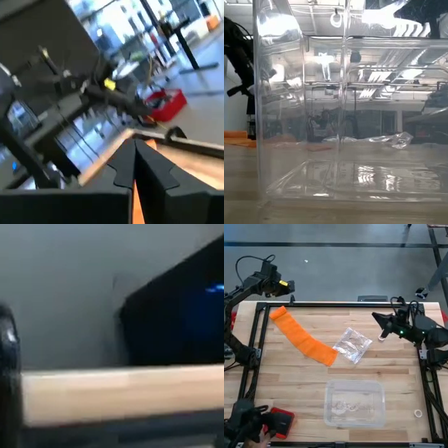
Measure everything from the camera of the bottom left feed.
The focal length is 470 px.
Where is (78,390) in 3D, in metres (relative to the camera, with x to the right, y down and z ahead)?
(-0.015, 0.026, 0.216)

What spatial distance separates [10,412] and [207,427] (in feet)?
0.368

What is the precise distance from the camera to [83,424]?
0.215m

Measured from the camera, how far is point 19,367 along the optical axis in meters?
0.194

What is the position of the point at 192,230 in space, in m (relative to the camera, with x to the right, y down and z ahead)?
(0.210, -0.271, 1.230)

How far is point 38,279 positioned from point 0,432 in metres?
0.883

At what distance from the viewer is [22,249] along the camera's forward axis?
3.431ft

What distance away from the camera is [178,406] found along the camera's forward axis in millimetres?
238

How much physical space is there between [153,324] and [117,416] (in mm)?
718

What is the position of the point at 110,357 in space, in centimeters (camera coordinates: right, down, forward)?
(-0.3, 5.1, 107.1)

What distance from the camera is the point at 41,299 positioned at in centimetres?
103.9

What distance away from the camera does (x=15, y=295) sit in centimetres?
101.9

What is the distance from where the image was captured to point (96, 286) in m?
1.094

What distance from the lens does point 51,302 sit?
1046 mm

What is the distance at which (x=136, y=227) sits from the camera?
1169 millimetres

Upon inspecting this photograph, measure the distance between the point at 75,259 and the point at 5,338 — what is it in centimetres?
92.2
